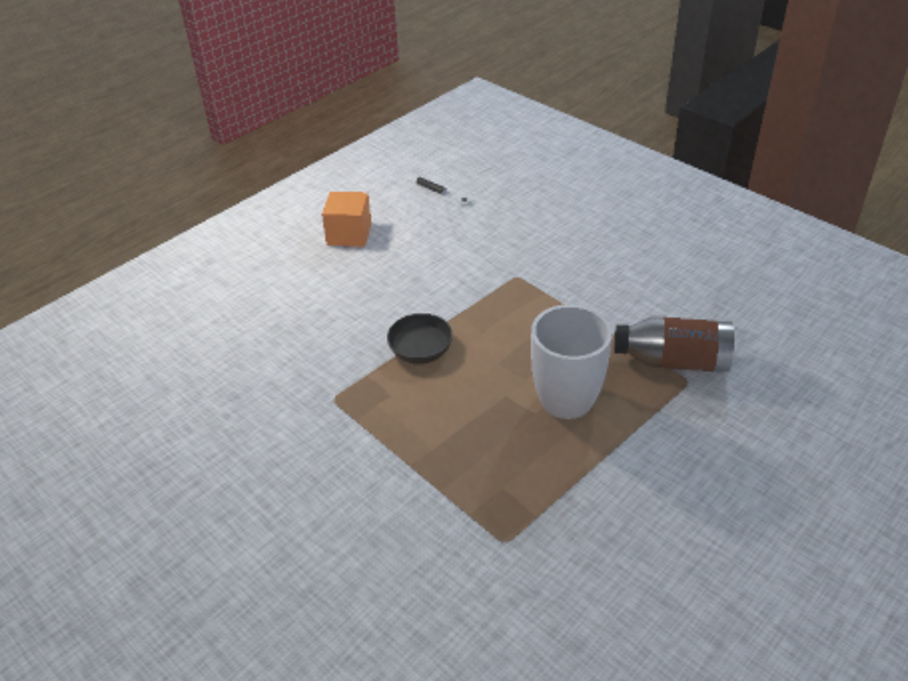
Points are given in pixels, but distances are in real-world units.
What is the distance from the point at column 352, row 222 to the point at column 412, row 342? Roughly 193 mm.
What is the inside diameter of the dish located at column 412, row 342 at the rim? Roughly 66 mm.
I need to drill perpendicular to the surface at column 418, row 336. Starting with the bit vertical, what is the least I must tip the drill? Roughly 1 deg.
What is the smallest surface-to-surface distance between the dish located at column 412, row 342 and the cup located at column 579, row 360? Roughly 101 mm.
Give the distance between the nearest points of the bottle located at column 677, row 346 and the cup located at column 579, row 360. Roughly 34 mm.
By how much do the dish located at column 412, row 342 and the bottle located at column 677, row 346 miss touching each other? Roughly 168 mm.
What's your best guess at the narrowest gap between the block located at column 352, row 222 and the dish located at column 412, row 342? Roughly 155 mm.
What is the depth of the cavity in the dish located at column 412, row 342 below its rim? Roughly 13 mm.
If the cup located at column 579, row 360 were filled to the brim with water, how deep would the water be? Roughly 86 mm.
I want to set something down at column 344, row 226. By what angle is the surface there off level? Roughly 90 deg.
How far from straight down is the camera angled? Roughly 47 deg.
